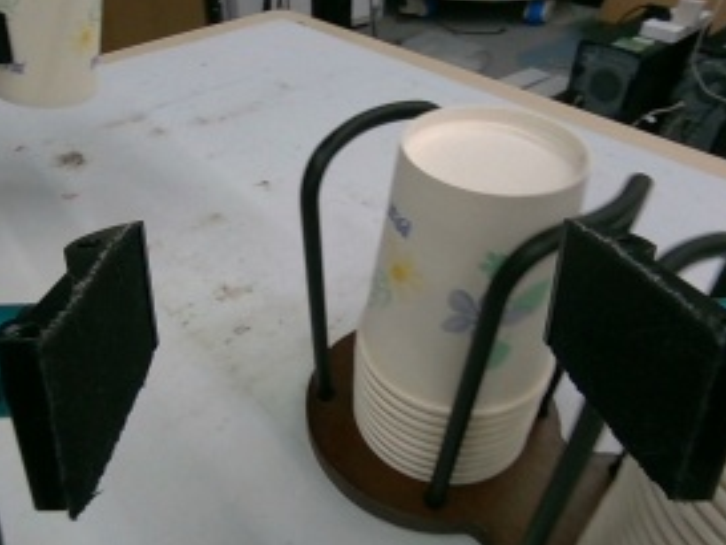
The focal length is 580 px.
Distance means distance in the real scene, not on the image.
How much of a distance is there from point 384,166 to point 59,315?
1.220 ft

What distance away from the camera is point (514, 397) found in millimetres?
197

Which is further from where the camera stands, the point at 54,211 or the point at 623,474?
the point at 54,211

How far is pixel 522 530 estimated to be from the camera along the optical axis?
0.210 metres

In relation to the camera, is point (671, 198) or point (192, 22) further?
point (192, 22)

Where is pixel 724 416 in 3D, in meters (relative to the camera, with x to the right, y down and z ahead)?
(0.044, 0.018, 0.075)

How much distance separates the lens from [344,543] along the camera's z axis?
0.212 m

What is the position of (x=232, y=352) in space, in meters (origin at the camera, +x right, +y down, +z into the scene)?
(-0.065, 0.040, 0.282)

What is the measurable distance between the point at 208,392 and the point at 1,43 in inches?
7.52

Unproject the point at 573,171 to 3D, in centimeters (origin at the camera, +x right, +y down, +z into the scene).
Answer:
(5.7, -2.7, 16.5)

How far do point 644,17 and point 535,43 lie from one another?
1.109 m

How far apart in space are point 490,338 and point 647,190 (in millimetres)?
57

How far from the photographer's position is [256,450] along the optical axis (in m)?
0.241

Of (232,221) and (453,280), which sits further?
(232,221)

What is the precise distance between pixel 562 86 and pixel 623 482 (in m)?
2.447

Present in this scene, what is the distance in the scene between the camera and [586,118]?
500mm

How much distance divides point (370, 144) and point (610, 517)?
34.0 cm

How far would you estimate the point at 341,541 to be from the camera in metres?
0.213

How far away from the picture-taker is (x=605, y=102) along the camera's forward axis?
63.90 inches

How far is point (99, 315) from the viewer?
0.083 m

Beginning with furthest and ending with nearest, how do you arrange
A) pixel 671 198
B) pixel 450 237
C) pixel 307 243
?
pixel 671 198, pixel 307 243, pixel 450 237

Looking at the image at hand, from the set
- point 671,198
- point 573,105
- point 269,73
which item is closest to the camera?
point 671,198

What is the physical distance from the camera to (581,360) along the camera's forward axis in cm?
10.2
